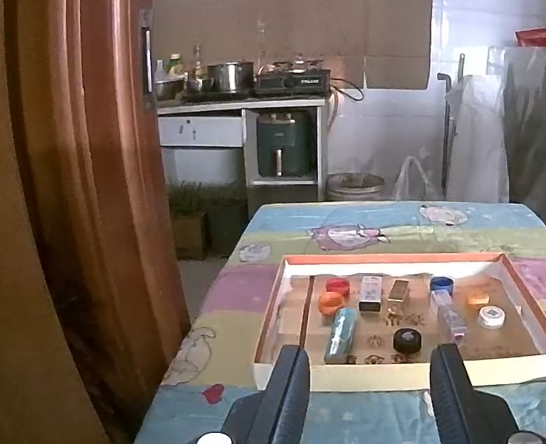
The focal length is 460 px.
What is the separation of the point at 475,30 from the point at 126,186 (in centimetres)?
223.2

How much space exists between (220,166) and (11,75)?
1.949 meters

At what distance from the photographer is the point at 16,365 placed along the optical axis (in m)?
0.255

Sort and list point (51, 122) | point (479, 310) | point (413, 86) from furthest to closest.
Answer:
point (413, 86)
point (479, 310)
point (51, 122)

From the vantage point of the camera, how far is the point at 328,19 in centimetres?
216.4

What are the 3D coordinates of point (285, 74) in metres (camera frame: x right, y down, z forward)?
(0.034, -0.612, 1.831)

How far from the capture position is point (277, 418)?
9.1 cm

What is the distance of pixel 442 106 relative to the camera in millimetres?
2192

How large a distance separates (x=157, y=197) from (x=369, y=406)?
28.8 centimetres

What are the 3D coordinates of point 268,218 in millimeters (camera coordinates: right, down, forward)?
(-8, -6, 832)

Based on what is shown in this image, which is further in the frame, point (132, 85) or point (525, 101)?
point (525, 101)

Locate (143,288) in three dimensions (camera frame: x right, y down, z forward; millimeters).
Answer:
(-130, 64, 438)

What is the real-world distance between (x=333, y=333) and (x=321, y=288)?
11.8 centimetres

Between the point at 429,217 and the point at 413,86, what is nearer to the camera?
the point at 429,217

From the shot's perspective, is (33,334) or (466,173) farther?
(466,173)

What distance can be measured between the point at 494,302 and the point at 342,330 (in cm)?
19.5

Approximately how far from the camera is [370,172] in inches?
92.79

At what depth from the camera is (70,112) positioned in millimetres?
329

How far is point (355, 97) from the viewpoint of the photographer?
2243 mm

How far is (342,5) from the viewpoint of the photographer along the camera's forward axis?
212.9 cm

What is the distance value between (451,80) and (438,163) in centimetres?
45.5

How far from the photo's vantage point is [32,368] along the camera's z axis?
0.270 metres

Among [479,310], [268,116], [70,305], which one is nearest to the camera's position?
[70,305]
